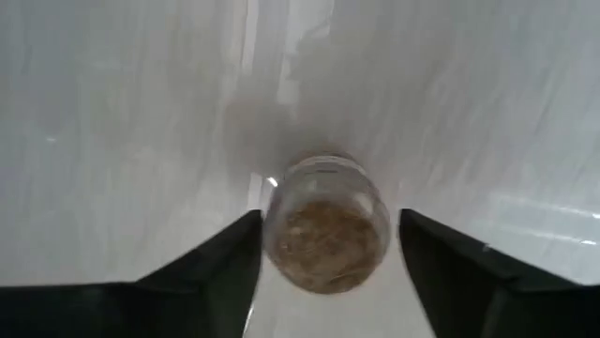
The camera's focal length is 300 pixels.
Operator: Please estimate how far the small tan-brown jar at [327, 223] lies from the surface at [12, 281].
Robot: 20.0 cm.
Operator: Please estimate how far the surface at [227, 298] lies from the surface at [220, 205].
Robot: 8.8 cm.
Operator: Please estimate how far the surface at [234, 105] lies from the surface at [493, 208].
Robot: 13.3 cm.
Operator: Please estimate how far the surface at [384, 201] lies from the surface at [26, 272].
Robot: 20.4 cm.
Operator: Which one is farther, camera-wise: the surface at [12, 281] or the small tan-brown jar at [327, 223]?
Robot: The surface at [12, 281].
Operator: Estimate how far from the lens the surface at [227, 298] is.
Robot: 7.0 cm.
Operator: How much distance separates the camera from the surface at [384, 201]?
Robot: 14.9 cm.
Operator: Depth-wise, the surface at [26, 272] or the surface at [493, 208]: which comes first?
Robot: The surface at [493, 208].
